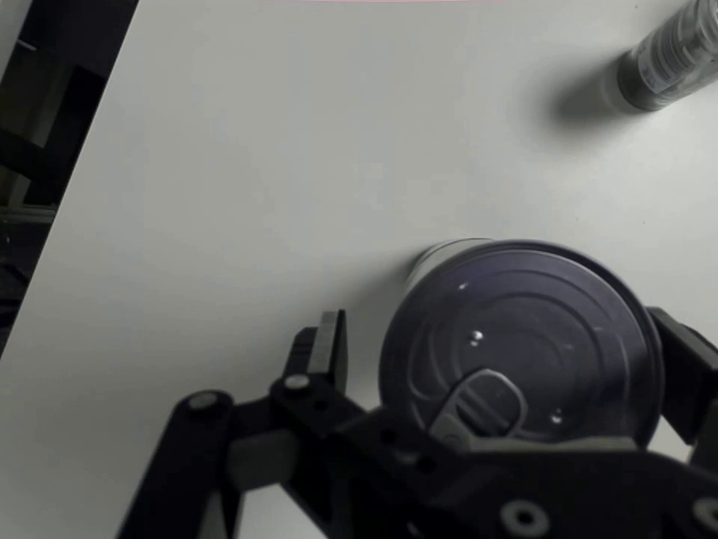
Between the surface at (179,428) and the surface at (58,423), the greater distance from the camera belongs to the surface at (58,423).
The camera is separated from the surface at (41,22) by 47.1 cm.
The distance from the camera to the surface at (94,296) is 37.2 cm.
The surface at (692,163) has a depth from the camera of 31.7 cm.
The range from the camera to the surface at (332,96) is 34.2 cm.
